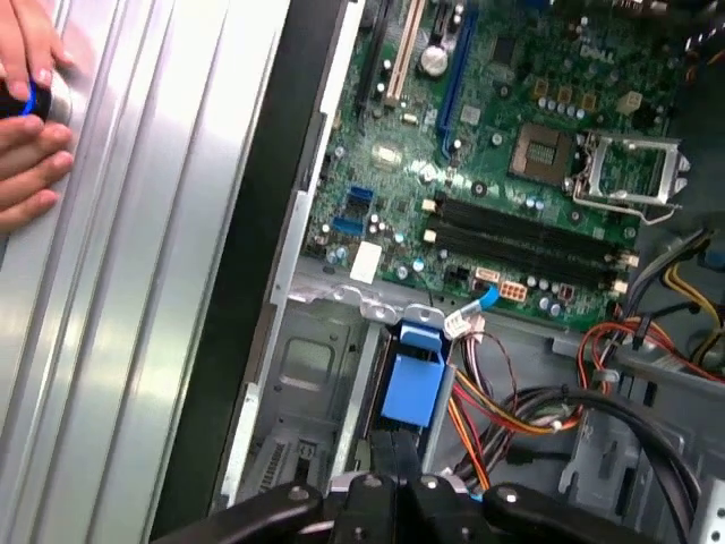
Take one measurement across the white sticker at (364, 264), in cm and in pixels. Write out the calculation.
True size ≈ 2.3 cm
Endpoints: (360, 280), (371, 244)
Size in the image = √((371 - 360)² + (280 - 244)²) = 38 px
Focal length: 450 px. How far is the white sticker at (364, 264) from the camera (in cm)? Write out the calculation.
Depth = focal length × true size / size in the image = 450 × 2.3 / 38 = 27.2 cm
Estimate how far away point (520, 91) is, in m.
0.328
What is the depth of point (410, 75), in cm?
32.5
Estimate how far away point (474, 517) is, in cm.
9.1
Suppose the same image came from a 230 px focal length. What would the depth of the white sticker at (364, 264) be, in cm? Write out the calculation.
Depth = focal length × true size / size in the image = 230 × 2.3 / 38 = 13.9 cm
